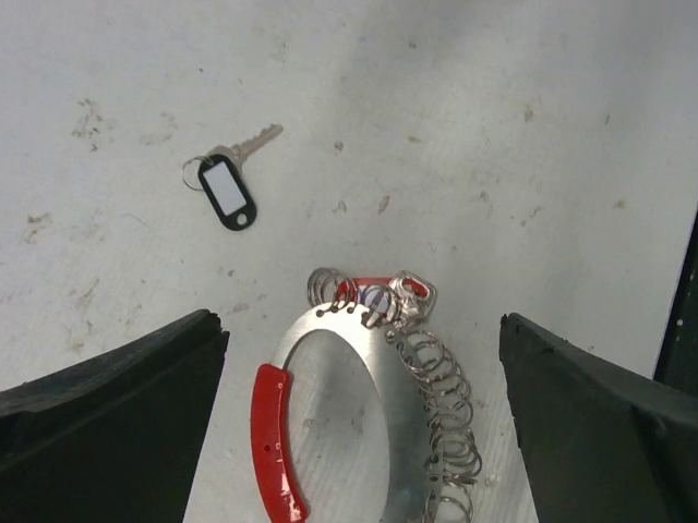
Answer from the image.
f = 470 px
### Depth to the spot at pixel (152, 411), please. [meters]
0.10 meters.

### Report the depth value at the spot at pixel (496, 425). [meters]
0.23 meters.

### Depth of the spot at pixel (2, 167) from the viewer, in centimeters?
31 centimeters.

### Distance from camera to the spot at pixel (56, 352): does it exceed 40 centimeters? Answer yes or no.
No.

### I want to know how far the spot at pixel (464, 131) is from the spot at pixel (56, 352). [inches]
10 inches.

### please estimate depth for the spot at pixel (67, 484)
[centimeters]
8 centimeters.

